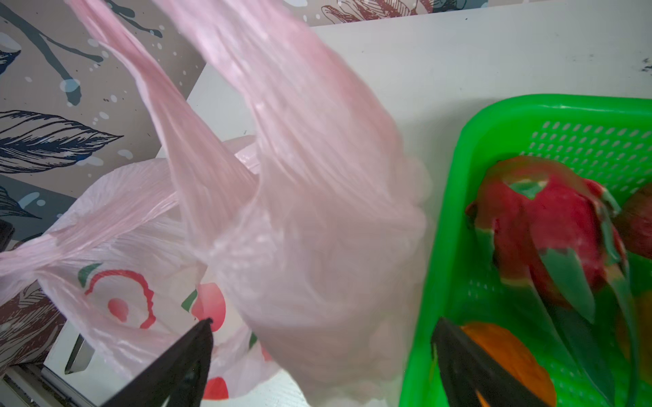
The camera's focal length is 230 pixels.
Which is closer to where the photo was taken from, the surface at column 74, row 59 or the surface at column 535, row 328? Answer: The surface at column 535, row 328 is closer.
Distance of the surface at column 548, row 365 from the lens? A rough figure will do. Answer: Maybe 205 millimetres.
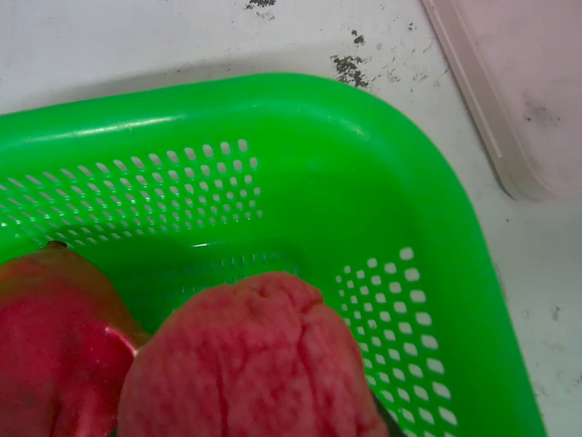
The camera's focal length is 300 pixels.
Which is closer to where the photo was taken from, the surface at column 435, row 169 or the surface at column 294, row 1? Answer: The surface at column 435, row 169 is closer.
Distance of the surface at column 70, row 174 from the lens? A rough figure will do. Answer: Maybe 113 millimetres.
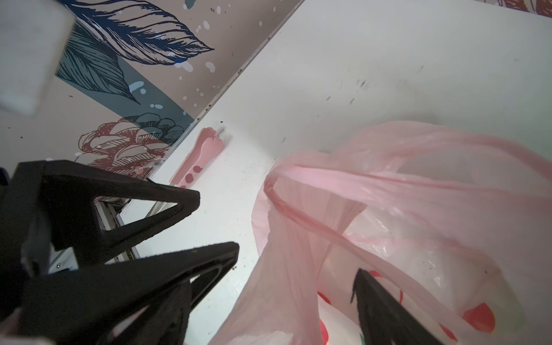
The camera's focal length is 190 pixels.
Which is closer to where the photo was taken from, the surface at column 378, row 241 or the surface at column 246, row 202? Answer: The surface at column 378, row 241 is closer.
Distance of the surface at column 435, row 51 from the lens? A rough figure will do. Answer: Maybe 320 millimetres.
